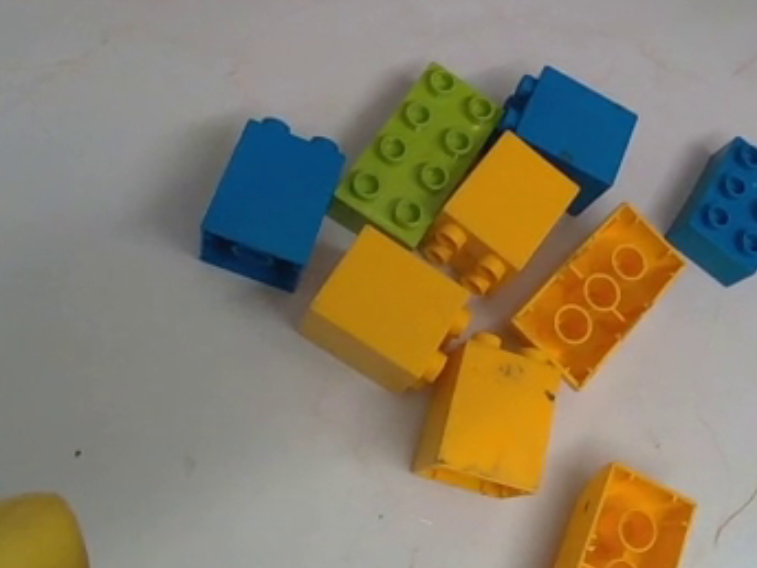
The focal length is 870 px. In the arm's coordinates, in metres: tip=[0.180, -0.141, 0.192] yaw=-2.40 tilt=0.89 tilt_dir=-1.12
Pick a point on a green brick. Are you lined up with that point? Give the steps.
Green brick: pixel (425, 148)
Going straight down, the gripper lands at: (307, 562)
Gap right in the image ≈ 0.028 m
Gap up in the image ≈ 0.129 m
Image right, in the arm's axes = (cos(yaw), sin(yaw)) = (cos(-2.40), sin(-2.40)) = (-0.737, -0.675)
Image up, in the arm's axes = (-sin(yaw), cos(yaw)) = (0.675, -0.737)
Move = gap right × image right + gap up × image up = 0.028 × (-0.737, -0.675) + 0.129 × (0.675, -0.737) = (0.066, -0.114) m
Target = tip + move = (0.180, -0.141) + (0.066, -0.114) = (0.246, -0.255) m
Distance to move = √(0.066² + (-0.114)²) = 0.132 m
Lined up (within 0.02 m)? 0.132 ≥ 0.02, so no
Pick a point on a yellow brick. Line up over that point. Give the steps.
Yellow brick: pixel (388, 313)
Going straight down, the gripper lands at: (307, 562)
Gap right in the image ≈ 0.015 m
Gap up in the image ≈ 0.068 m
Image right, in the arm's axes = (cos(yaw), sin(yaw)) = (cos(-2.40), sin(-2.40)) = (-0.737, -0.675)
Image up, in the arm's axes = (-sin(yaw), cos(yaw)) = (0.675, -0.737)
Move = gap right × image right + gap up × image up = 0.015 × (-0.737, -0.675) + 0.068 × (0.675, -0.737) = (0.035, -0.060) m
Target = tip + move = (0.180, -0.141) + (0.035, -0.060) = (0.215, -0.201) m
Distance to move = √(0.035² + (-0.060)²) = 0.069 m
Lined up before moving (within 0.02 m)? 0.069 ≥ 0.02, so no
